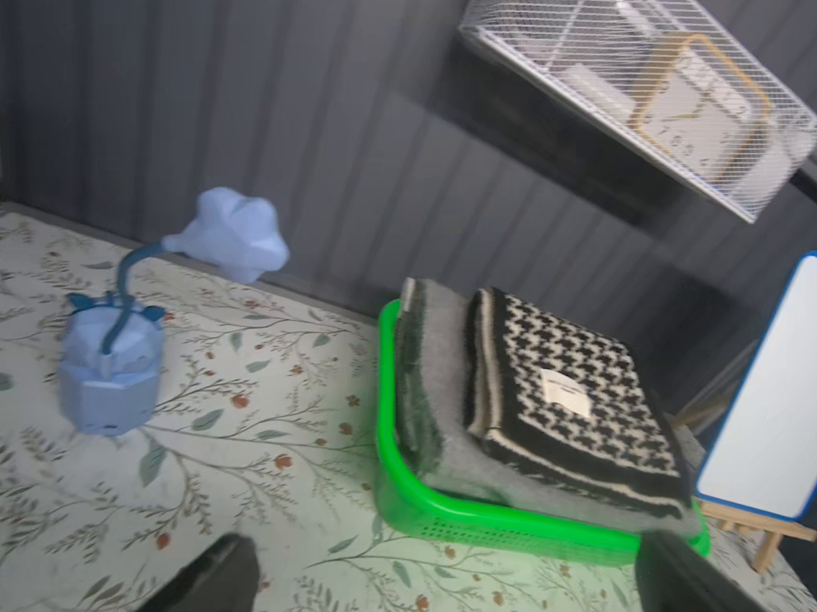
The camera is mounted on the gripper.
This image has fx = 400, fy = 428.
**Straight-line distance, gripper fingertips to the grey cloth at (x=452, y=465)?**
8 inches

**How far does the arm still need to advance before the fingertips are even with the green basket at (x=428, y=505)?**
6 inches

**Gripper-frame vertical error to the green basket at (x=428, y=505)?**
6 inches down

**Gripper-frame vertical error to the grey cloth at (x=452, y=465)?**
5 inches down

